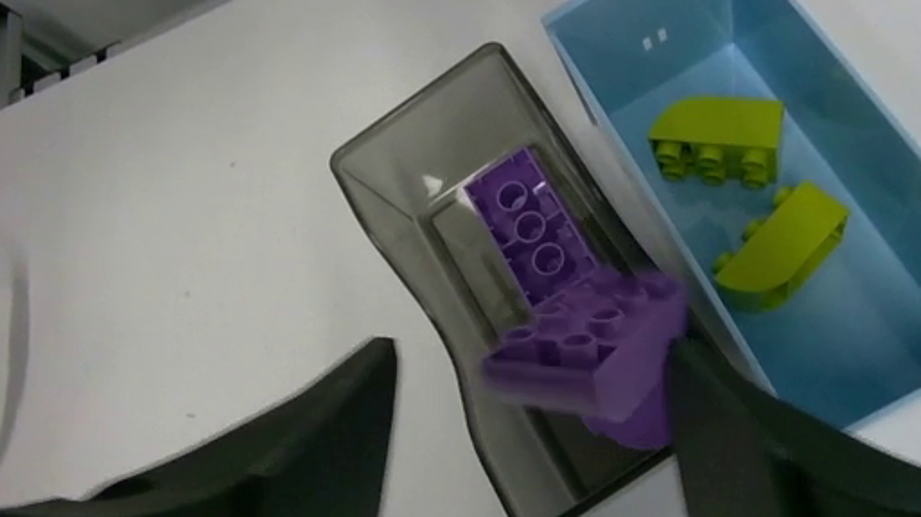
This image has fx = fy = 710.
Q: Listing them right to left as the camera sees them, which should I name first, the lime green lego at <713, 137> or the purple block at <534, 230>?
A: The lime green lego.
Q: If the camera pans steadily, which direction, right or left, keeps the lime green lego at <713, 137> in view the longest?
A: Right.
